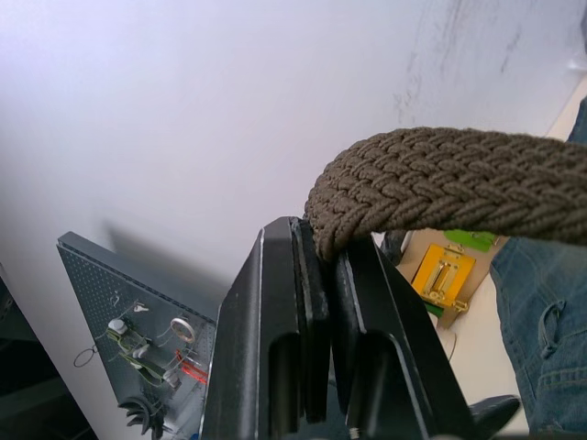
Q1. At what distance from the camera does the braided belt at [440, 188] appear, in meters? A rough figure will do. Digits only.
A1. 0.07

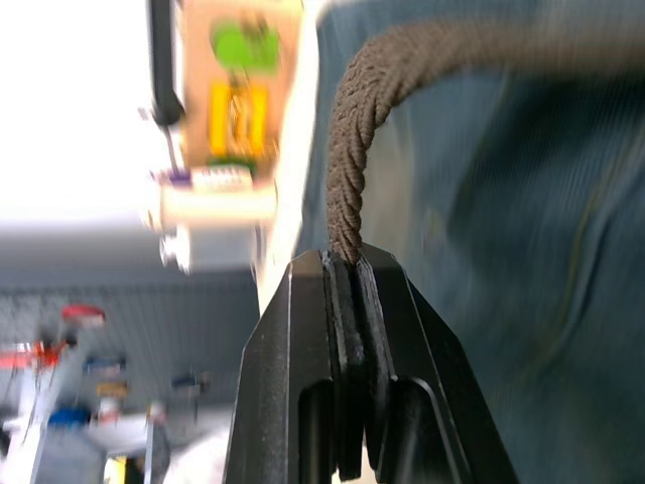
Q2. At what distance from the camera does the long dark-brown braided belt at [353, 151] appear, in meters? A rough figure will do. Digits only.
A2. 0.08

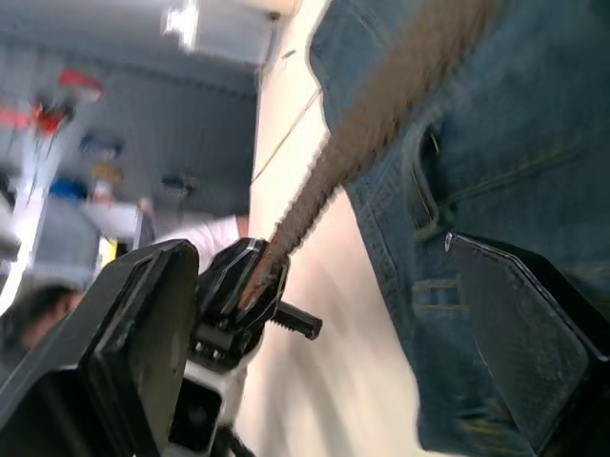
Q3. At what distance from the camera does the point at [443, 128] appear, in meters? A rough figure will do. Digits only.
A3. 0.18

